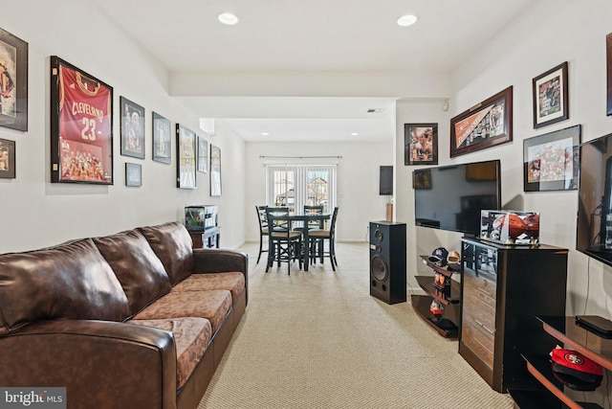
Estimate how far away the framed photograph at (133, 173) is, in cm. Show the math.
Opposite edges: (133, 163), (133, 187)
True size ≈ 21.5 cm
Apparent size = 187 − 163 = 24 px
Focal length ≈ 300 px
Distance from the camera = focal length × true size ÷ apparent size = 300 × 21.5 ÷ 24 = 268.8 cm
